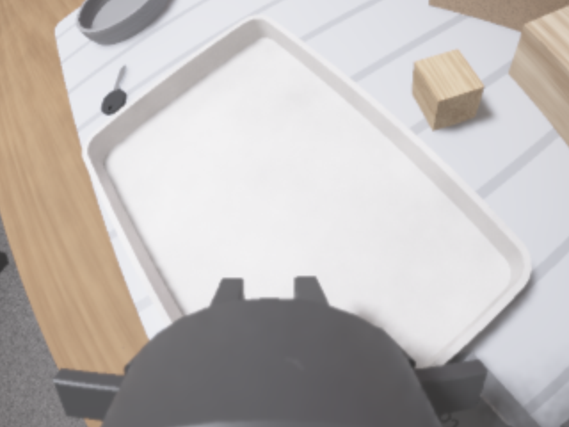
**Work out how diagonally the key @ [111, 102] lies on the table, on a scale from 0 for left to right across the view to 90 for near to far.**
88 deg.

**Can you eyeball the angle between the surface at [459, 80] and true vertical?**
90 deg.

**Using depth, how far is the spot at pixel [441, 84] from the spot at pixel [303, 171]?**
3 inches.

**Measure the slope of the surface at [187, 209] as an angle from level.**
0 deg.

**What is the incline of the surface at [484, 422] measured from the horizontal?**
0 deg.

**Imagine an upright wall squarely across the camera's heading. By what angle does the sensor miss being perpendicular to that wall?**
24 deg.

